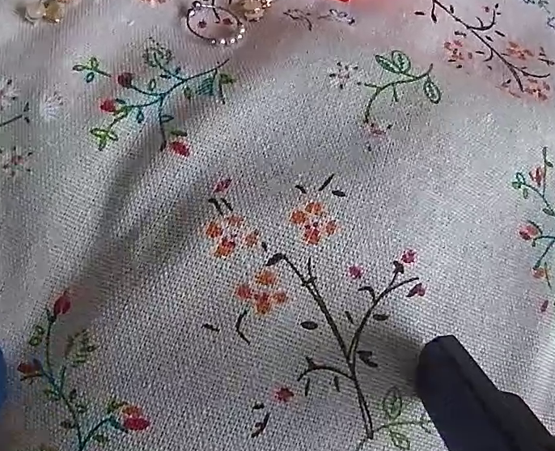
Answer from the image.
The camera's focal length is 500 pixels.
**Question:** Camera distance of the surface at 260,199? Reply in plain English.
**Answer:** About 11.9 centimeters from the camera.

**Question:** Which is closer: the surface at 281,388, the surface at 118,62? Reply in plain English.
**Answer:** The surface at 281,388 is closest.

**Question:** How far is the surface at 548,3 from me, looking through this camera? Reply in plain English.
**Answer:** Approximately 18.1 centimeters.

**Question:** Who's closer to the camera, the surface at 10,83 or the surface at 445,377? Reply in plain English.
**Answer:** The surface at 445,377 is the nearer one.

